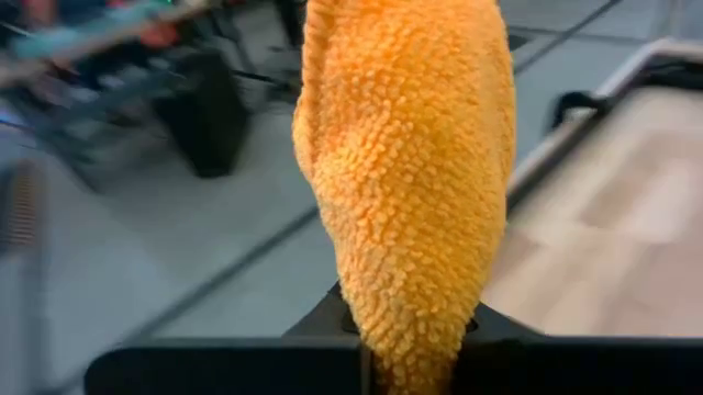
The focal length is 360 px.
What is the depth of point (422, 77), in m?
0.07
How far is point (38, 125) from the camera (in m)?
2.20
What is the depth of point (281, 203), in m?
1.89
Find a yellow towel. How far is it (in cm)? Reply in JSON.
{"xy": [403, 124], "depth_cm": 6.7}
